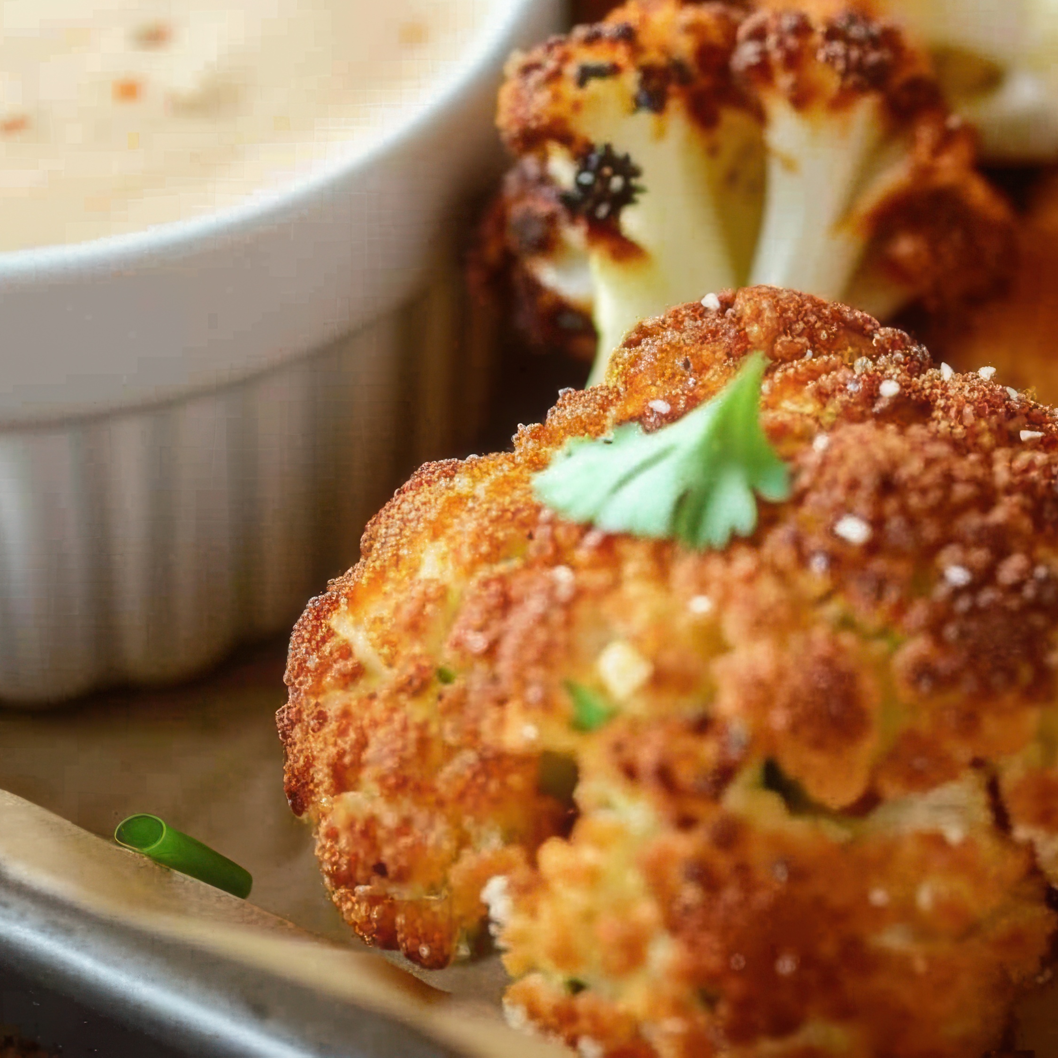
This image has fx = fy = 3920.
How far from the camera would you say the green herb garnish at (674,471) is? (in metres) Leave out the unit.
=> 0.263
